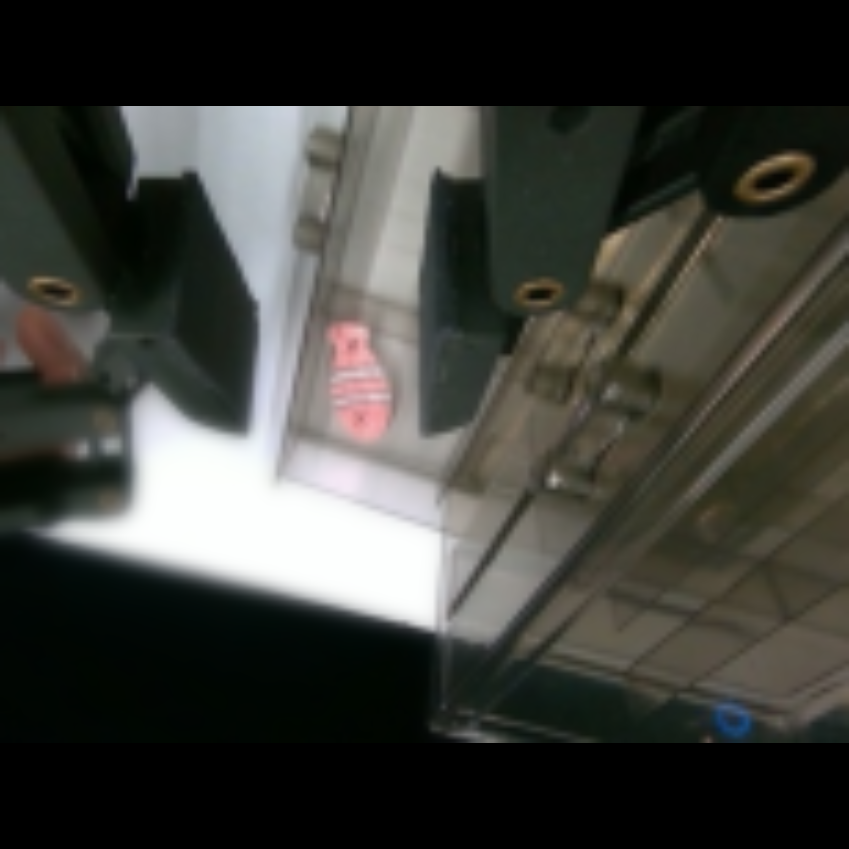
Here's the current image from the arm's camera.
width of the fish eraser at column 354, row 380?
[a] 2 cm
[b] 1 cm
[a] 2 cm
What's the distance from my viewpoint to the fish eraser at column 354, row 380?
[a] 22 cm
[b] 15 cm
[a] 22 cm
